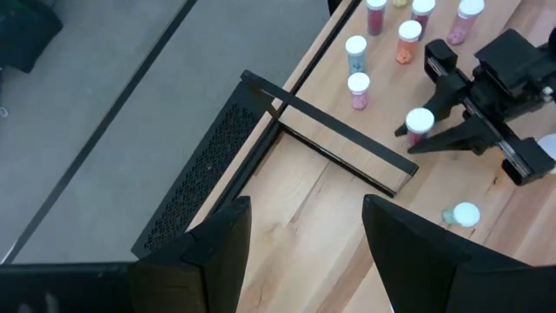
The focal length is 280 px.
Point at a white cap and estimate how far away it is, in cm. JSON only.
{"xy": [420, 118], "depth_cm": 29.1}
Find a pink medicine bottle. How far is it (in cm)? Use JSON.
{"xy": [358, 81], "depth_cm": 34.6}
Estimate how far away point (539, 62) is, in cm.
22.9
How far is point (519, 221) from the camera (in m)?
0.355
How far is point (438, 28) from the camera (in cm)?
40.1
